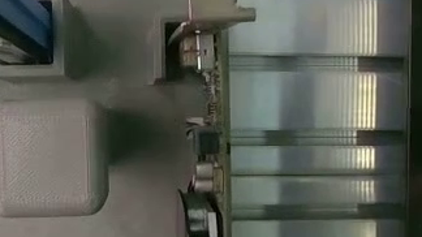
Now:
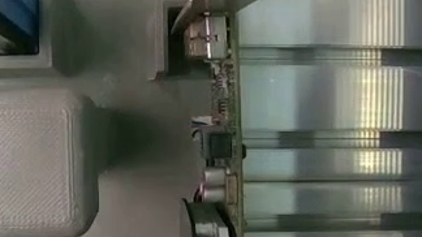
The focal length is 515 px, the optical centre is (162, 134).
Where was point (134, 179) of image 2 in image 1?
[136, 173]
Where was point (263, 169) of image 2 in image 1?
[251, 164]
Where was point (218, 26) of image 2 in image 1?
[207, 42]
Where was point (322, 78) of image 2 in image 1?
[304, 83]
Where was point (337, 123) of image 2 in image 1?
[317, 123]
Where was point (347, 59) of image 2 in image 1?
[326, 65]
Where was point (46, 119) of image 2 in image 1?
[69, 124]
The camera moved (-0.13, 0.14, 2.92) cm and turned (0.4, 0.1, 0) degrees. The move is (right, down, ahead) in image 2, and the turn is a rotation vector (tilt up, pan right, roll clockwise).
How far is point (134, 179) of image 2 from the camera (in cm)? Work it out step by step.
Match in image 1: (136, 173)
Lens distortion: small
Without the rotation = (136, 173) rotated by (-0.4, -0.1, 0) degrees = (135, 177)
Disparity in y = 177 - 179 = -2 px, too small to triangulate
Estimated depth ≈ 23.6 cm
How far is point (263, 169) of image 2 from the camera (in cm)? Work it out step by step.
Match in image 1: (251, 164)
Lens distortion: small
Without the rotation = (251, 164) rotated by (-0.4, -0.1, 0) degrees = (250, 168)
Disparity in x = 250 - 263 = -13 px
Pixels from centre = 250 - 162 = 88 px
Depth = (focal length · move right - pixels from centre · move ahead) / disparity = (515 · (-0.13) - 88 · 2.92) / (-13) = (-66.95 - 256.96) / (-13) = -323.91 / (-13) = 24.9 cm
